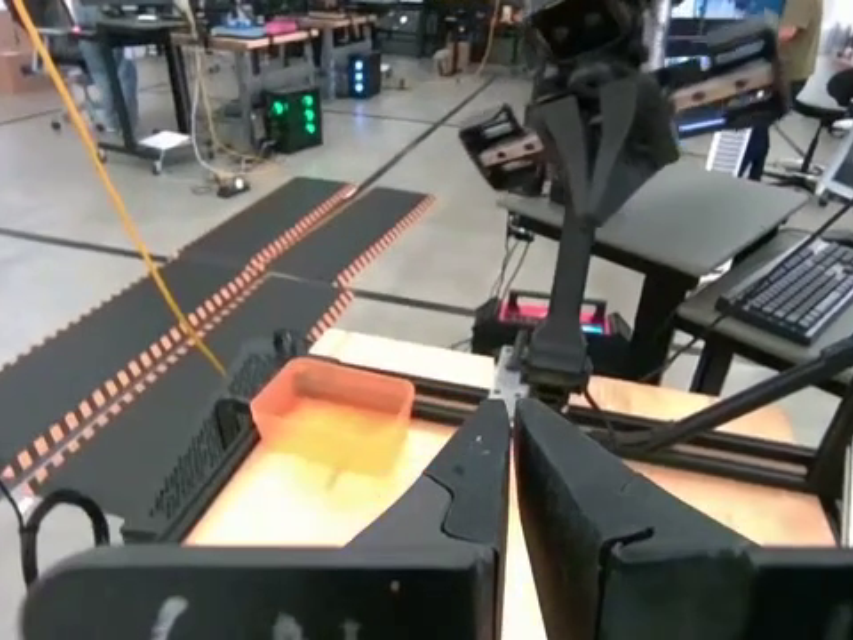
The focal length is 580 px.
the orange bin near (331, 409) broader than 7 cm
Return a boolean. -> True
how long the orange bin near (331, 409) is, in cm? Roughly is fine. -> 20 cm.
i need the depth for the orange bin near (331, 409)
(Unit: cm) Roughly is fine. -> 80 cm.
